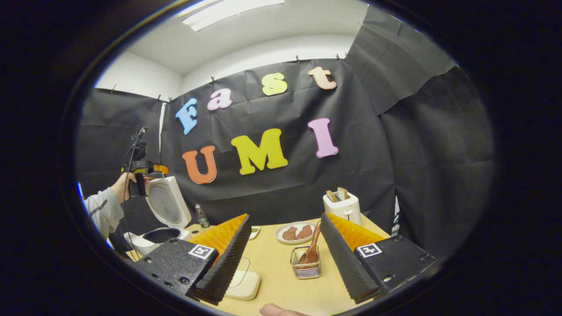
In this image, the depth of pixel x=370, y=189 is roughly 84 centimetres.
Relative to the camera, pixel x=264, y=90 sits at a depth of 98 centimetres.
From the camera's viewpoint, the farther of pixel x=218, y=118 and pixel x=271, y=252 is pixel x=218, y=118.
The distance between the camera and pixel x=382, y=179 comes out to 81 centimetres.
The z-distance from the camera to pixel x=290, y=188 is 92 centimetres.
